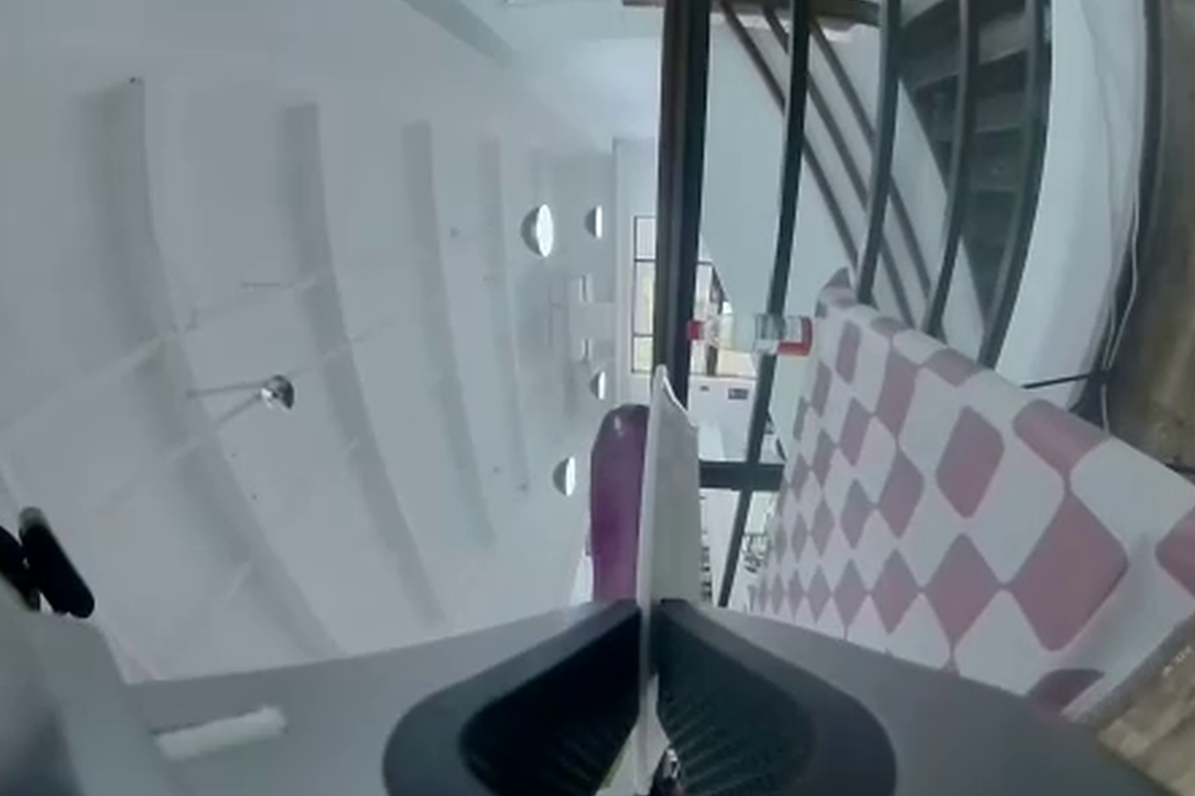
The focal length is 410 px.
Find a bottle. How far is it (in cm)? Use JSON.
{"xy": [737, 333], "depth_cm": 63.7}
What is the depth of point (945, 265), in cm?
76.0
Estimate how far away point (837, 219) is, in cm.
198.5
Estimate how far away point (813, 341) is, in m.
0.64
